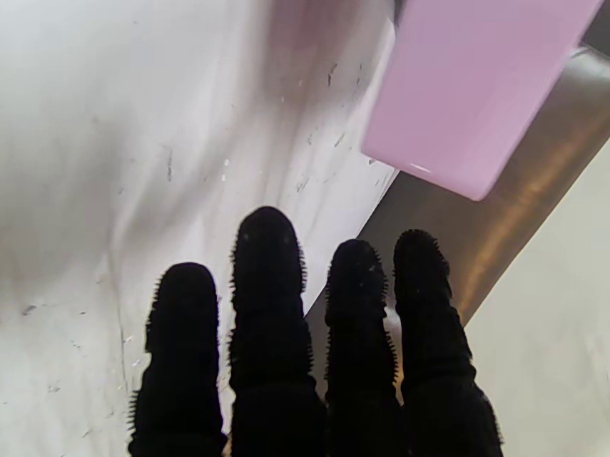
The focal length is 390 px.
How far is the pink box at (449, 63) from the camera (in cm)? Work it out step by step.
Physical size ~ 6.2 cm
Edges: (396, 41), (542, 101)
Apparent size = sqrt((542 - 396)**2 + (101 - 41)**2) = 158 px
Depth = focal length * physical size / apparent size = 390 * 6.2 / 158 = 15.3 cm
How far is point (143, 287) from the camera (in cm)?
22.0
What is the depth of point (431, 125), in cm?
16.6
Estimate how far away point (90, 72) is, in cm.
13.1
